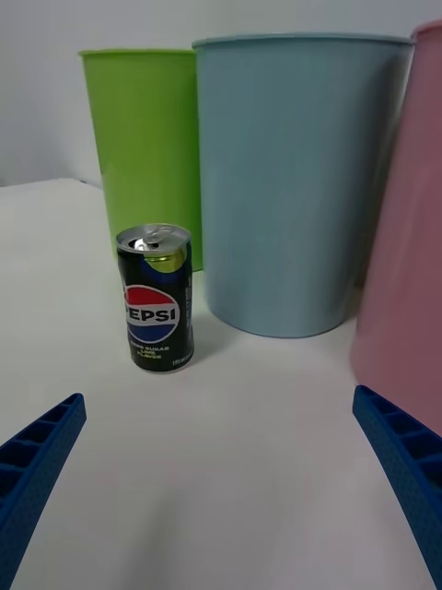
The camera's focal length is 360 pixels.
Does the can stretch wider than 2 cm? yes
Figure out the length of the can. 11.1 cm
